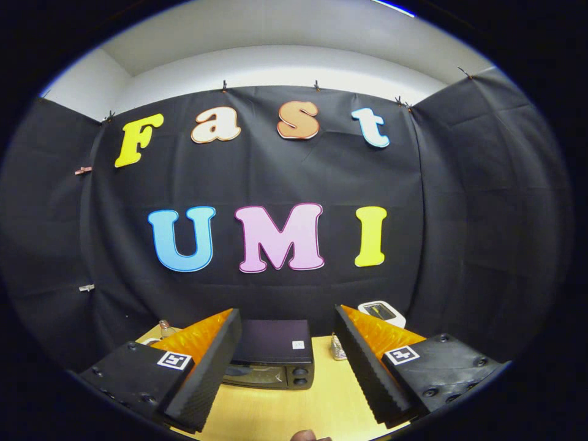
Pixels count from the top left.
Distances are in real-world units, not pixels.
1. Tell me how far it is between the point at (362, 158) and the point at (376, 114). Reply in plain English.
Approximately 332 millimeters.
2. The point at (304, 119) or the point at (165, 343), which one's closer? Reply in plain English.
The point at (165, 343), by the look of it.
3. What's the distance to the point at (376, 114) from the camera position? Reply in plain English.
The depth is 764 millimeters.
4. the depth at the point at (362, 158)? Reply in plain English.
Estimated at 742 millimeters.
